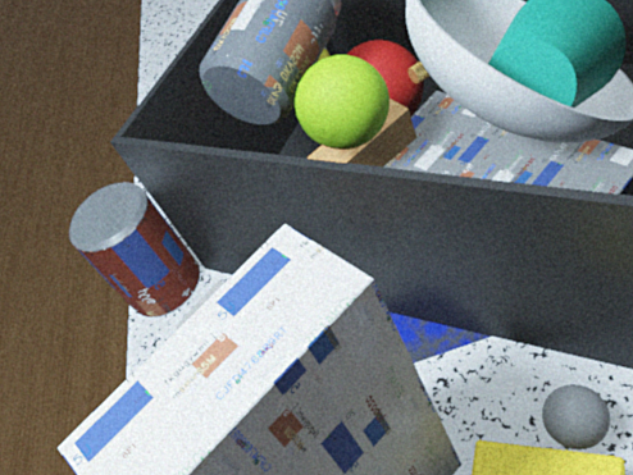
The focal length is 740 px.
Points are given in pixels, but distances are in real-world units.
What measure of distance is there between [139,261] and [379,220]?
0.23 metres

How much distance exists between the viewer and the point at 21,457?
1.71m

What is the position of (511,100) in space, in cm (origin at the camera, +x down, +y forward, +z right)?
(-8.6, 46.5, 12.2)

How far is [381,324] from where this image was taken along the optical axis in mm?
357

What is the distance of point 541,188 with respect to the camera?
1.300 feet

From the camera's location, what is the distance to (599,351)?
1.628 feet

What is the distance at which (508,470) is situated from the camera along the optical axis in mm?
451

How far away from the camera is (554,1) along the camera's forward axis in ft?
1.72

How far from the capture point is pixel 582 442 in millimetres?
453

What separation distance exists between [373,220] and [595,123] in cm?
15.3

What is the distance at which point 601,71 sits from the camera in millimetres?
511

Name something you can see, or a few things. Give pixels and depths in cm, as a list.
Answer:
- ball (575, 416): 45.1 cm
- bowl (488, 88): 46.7 cm
- can (135, 250): 59.8 cm

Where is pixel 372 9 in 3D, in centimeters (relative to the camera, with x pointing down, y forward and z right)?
(-22.8, 73.9, 5.5)
